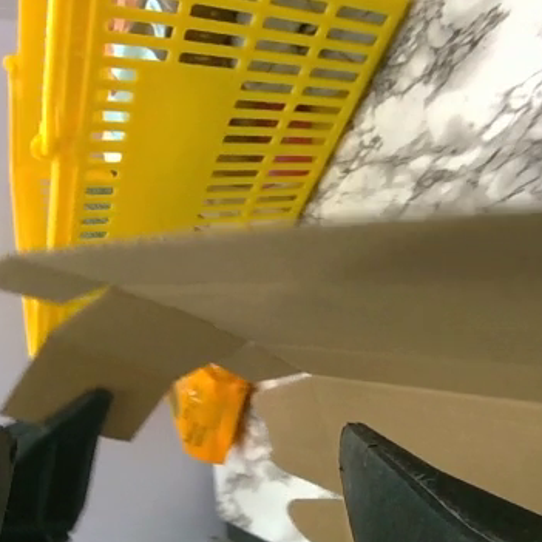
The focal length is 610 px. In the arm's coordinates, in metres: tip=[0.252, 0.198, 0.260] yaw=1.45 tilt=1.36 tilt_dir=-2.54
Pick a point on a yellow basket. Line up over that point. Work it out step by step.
Yellow basket: at (175, 107)
Where the gripper would land: right of the image
Error right in the image ≈ -0.255 m
Error up in the image ≈ 0.176 m
Image right, in the arm's axes = (cos(yaw), sin(yaw)) = (cos(1.45), sin(1.45)) = (0.121, 0.993)
Image up, in the arm's axes = (-sin(yaw), cos(yaw)) = (-0.993, 0.121)
Move = error right × image right + error up × image up = -0.255 × (0.121, 0.993) + 0.176 × (-0.993, 0.121) = (-0.206, -0.232) m
Goal = tip + move = (0.252, 0.198) + (-0.206, -0.232) = (0.046, -0.034) m
Length of the move = √((-0.206)² + (-0.232)²) = 0.310 m
Lined up before the move (within 0.02 m)? 0.310 ≥ 0.02, so no
